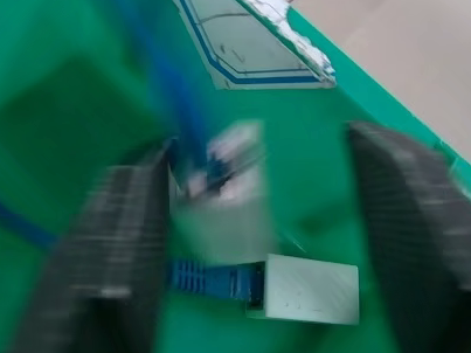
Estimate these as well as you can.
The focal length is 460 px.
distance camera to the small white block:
15.8 cm
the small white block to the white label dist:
9.2 cm
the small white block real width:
2.0 cm
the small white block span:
3.2 cm
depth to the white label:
14.2 cm
